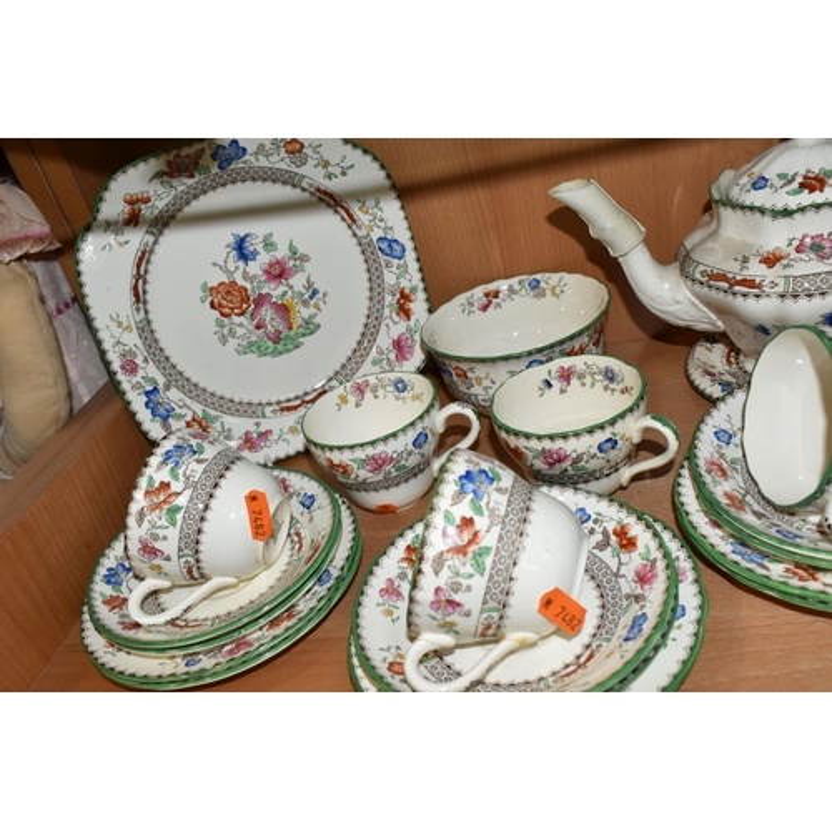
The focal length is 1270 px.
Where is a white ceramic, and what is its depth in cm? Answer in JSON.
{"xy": [250, 285], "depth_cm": 77.2}
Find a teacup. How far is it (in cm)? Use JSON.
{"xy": [488, 566], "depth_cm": 56.5}
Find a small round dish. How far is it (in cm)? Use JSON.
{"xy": [553, 663], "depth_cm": 59.5}
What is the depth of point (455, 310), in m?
0.796
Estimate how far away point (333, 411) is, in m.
0.753
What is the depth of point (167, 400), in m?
0.762
